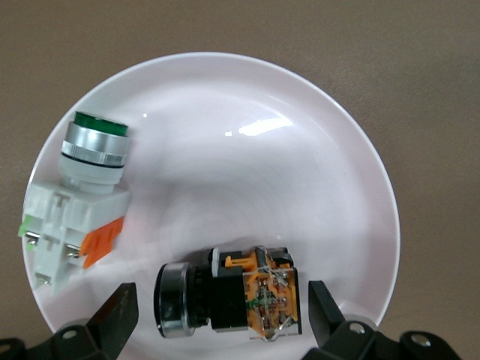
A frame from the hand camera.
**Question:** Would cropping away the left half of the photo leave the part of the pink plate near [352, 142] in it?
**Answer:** Yes.

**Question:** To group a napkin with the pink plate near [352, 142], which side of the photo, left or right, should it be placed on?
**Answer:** Right.

